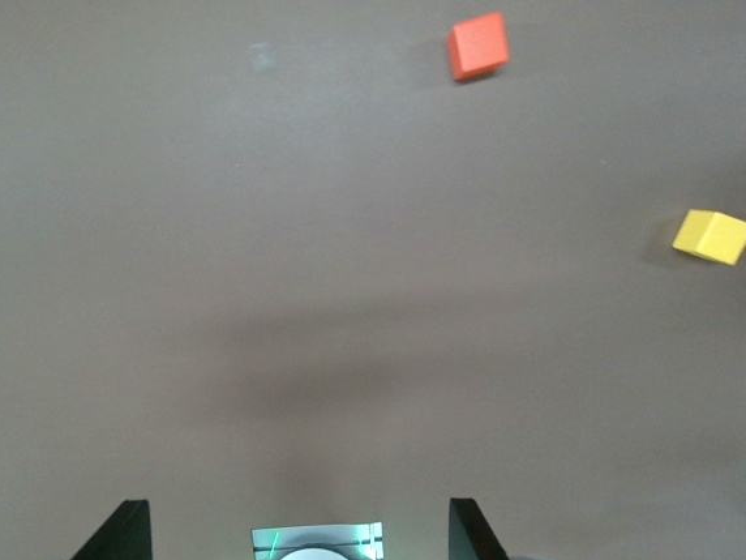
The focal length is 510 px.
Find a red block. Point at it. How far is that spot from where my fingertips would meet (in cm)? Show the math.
Where the fingertips would meet: at (300, 510), depth ≈ 16.4 cm
Red block: at (477, 46), depth ≈ 54.2 cm
Forward = object depth − fingertip depth = 54.2 − 16.4 = 37.8 cm
Right of the fingertips ≈ 16.7 cm
Down from the fingertips ≈ -35.7 cm
Straight-line distance = √(forward² + right² + down²) = √(37.8² + 16.7² + (-35.7)²) = 54.6 cm
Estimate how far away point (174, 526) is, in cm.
76.4
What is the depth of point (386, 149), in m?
0.612
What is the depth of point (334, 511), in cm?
75.0
